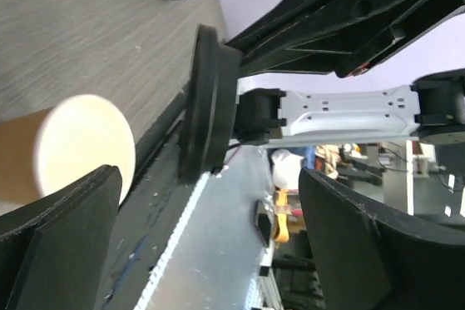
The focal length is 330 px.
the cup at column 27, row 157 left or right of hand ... left
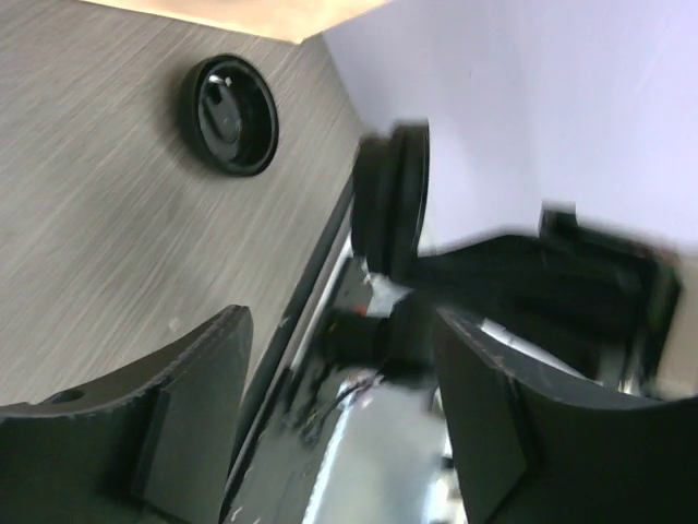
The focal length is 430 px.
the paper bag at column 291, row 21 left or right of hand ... left
